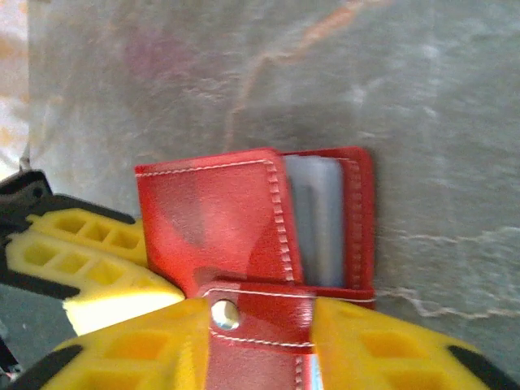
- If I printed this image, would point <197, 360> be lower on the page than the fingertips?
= yes
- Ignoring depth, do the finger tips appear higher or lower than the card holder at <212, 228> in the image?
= lower
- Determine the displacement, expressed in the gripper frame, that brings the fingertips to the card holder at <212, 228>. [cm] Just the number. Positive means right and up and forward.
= [-1.6, 1.8, 1.7]
